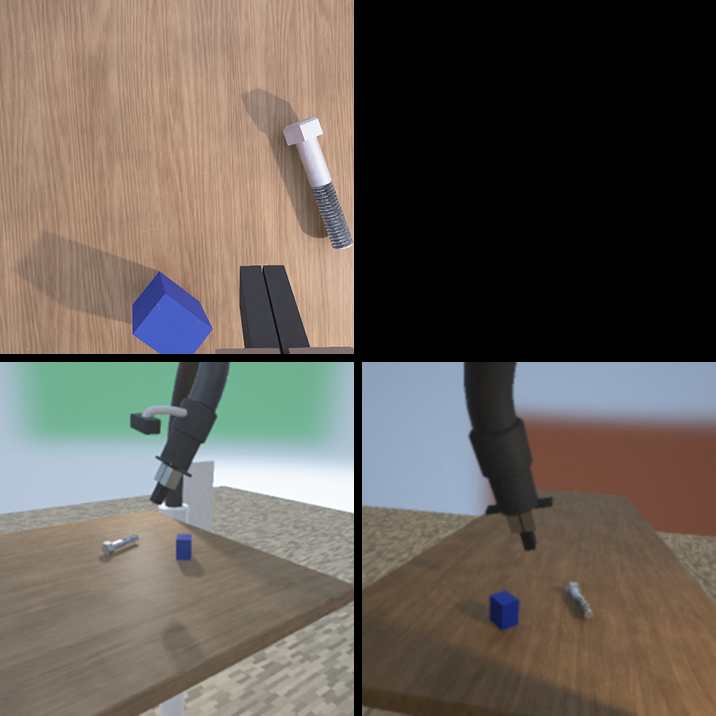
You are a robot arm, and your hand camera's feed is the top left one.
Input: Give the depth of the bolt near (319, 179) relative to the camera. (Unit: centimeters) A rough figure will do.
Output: About 24 cm.
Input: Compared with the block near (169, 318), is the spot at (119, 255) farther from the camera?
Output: yep
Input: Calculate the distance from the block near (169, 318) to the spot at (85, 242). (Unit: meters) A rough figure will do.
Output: Roughly 0.08 m.
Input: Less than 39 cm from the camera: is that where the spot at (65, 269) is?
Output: yep
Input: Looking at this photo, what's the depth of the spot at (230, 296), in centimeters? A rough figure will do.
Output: Approximately 26 cm.
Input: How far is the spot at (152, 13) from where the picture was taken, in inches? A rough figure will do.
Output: Roughly 10 in from the viewpoint.
